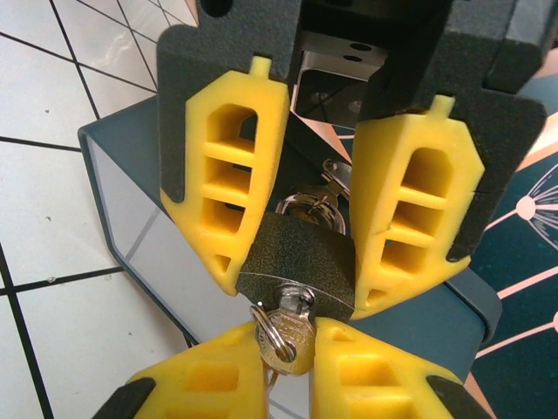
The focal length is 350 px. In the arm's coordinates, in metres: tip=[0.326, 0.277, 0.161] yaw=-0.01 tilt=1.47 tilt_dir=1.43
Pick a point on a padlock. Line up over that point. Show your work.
Padlock: at (296, 254)
Spot straight below the gripper: (286, 340)
Offset right in the picture ≈ -0.013 m, ignoring height (the point only appears right of the landing spot because of the viewpoint)
Offset up in the picture ≈ 0.013 m
Picture right, in the arm's axes = (cos(yaw), sin(yaw)) = (cos(-0.01), sin(-0.01)) = (1.000, -0.010)
Picture up, in the arm's axes = (-sin(yaw), cos(yaw)) = (0.010, 1.000)
Move = offset right * picture right + offset up * picture up = -0.013 * (1.000, -0.010) + 0.013 * (0.010, 1.000) = (-0.013, 0.013) m
Goal = tip + move = (0.326, 0.277) + (-0.013, 0.013) = (0.313, 0.290) m
Length of the move = sqrt((-0.013)^2 + 0.013^2) = 0.018 m
Lined up before the move (within 0.02 m)? 0.018 < 0.02, so yes
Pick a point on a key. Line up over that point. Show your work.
Key: at (296, 336)
Spot straight below the gripper: (286, 340)
Offset right in the picture ≈ -0.009 m, ignoring height (the point only appears right of the landing spot because of the viewpoint)
Offset up in the picture ≈ -0.007 m
Picture right, in the arm's axes = (cos(yaw), sin(yaw)) = (cos(-0.01), sin(-0.01)) = (1.000, -0.010)
Picture up, in the arm's axes = (-sin(yaw), cos(yaw)) = (0.010, 1.000)
Move = offset right * picture right + offset up * picture up = -0.009 * (1.000, -0.010) + (-0.007) * (0.010, 1.000) = (-0.009, -0.007) m
Goal = tip + move = (0.326, 0.277) + (-0.009, -0.007) = (0.317, 0.270) m
Length of the move = sqrt((-0.009)^2 + (-0.007)^2) = 0.011 m
Lined up before the move (within 0.02 m)? 0.011 < 0.02, so yes
